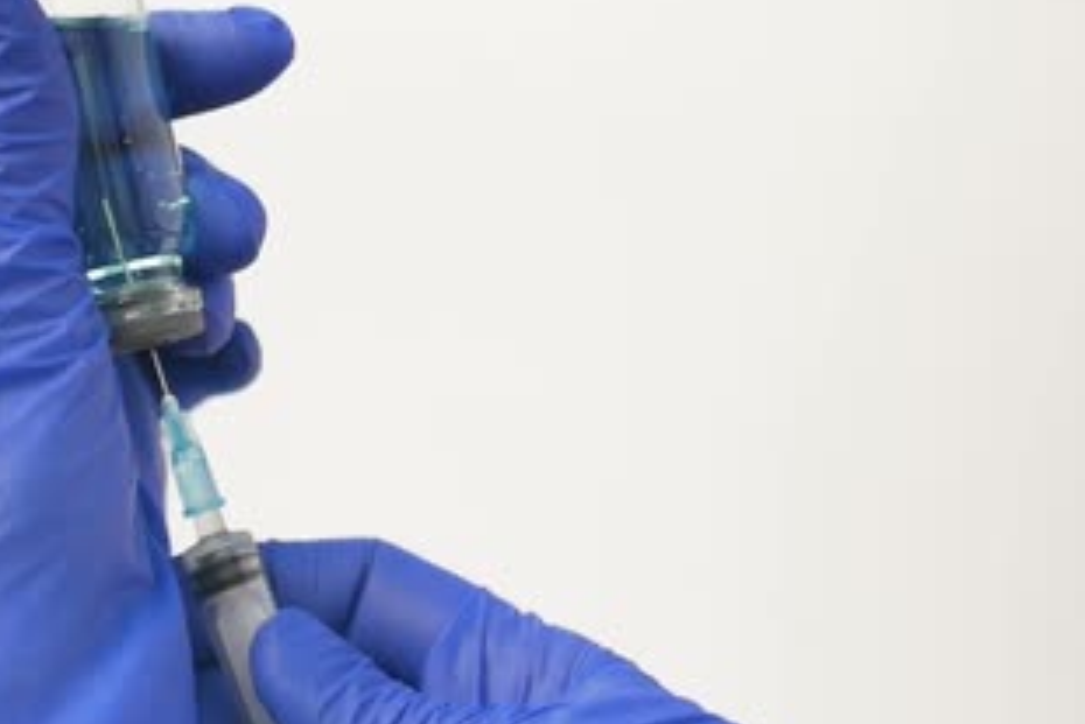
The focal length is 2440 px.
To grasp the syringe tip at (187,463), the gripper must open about 0.6 centimeters.
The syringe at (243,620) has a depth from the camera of 41.2 centimeters.
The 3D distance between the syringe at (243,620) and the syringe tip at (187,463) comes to 2.8 centimeters.
